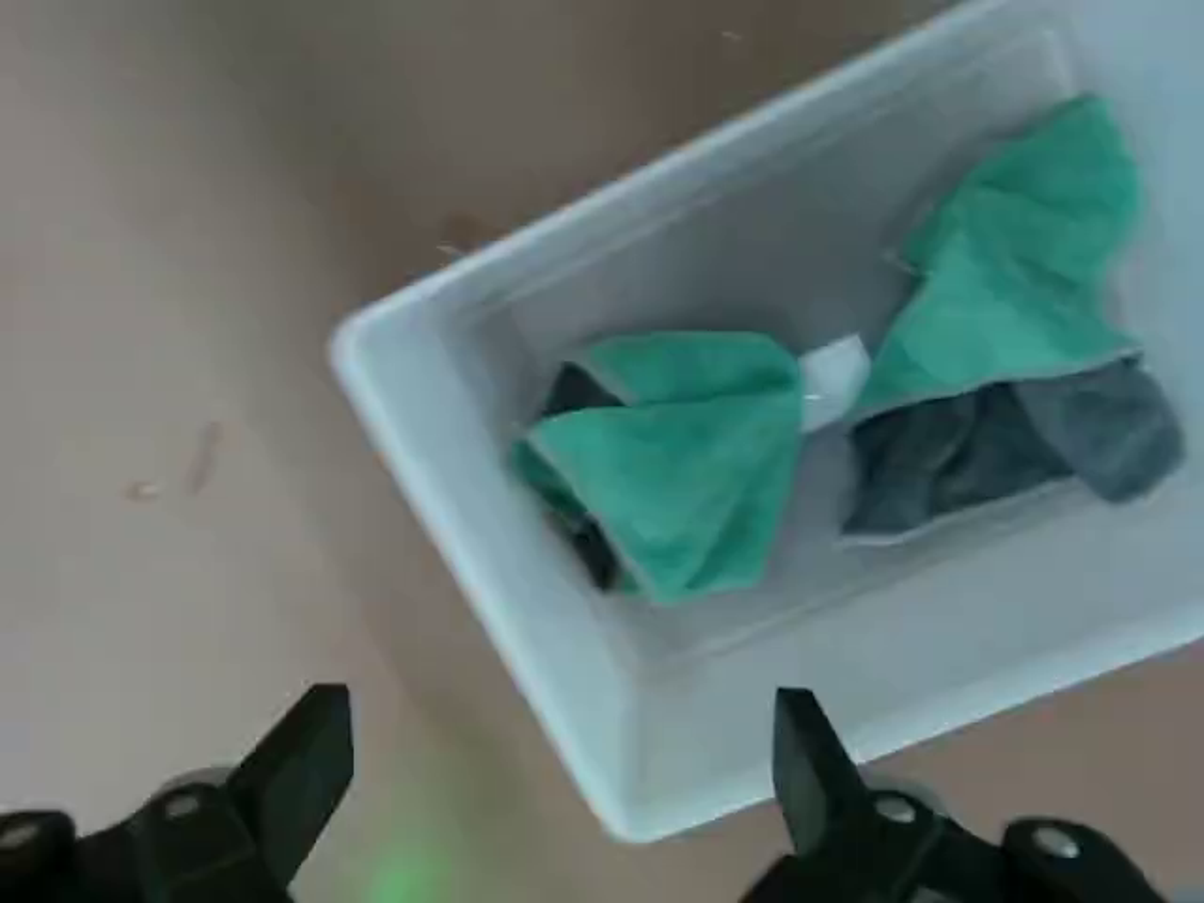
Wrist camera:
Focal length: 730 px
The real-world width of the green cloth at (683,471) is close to 13.1 cm.
